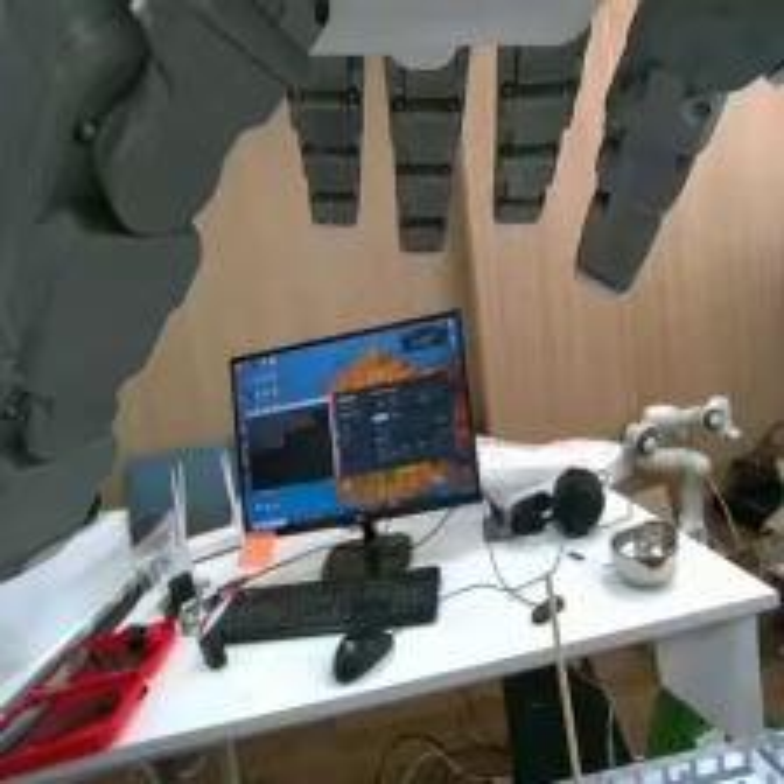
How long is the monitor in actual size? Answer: about 53.2 centimeters
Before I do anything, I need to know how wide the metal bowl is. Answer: about 10.4 centimeters
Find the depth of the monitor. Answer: about 109.0 centimeters
